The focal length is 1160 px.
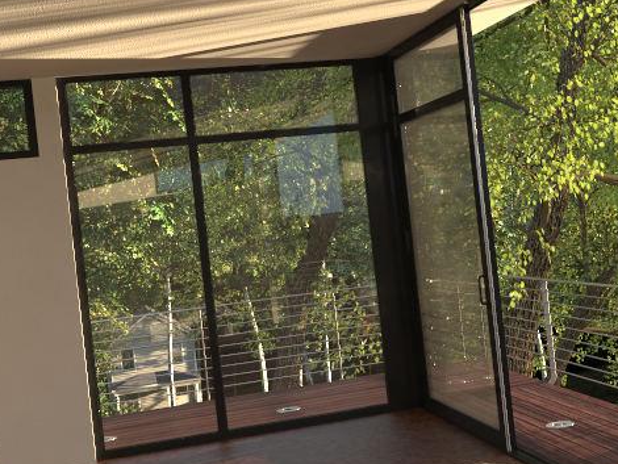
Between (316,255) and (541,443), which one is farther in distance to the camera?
(316,255)

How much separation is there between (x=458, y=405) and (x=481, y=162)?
5.55 ft

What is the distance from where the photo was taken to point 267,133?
26.5 ft

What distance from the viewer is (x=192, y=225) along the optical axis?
8.00 meters

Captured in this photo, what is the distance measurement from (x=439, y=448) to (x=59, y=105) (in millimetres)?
3308

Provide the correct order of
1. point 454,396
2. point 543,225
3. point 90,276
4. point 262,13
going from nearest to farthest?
1. point 262,13
2. point 454,396
3. point 90,276
4. point 543,225

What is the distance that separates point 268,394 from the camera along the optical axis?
808cm

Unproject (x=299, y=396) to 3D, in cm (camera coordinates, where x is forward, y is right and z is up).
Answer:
(811, -6, -112)

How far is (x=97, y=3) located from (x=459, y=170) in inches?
126

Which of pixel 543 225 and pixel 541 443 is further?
pixel 543 225

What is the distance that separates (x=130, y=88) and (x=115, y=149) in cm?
41

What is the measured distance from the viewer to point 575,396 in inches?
306

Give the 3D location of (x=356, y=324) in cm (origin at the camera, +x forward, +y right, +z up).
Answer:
(818, 34, -64)

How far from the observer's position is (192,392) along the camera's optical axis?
26.2 feet

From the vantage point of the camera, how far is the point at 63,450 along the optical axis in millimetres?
7753

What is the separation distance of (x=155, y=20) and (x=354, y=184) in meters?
3.81

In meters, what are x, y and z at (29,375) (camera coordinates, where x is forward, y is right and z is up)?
(7.72, -1.71, -0.89)

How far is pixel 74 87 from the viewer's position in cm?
787

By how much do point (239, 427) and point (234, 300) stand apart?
85cm

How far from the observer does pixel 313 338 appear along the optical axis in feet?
26.7

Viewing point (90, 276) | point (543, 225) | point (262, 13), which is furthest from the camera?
point (543, 225)

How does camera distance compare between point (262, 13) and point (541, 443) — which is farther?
point (541, 443)

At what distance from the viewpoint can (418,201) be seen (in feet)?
25.2
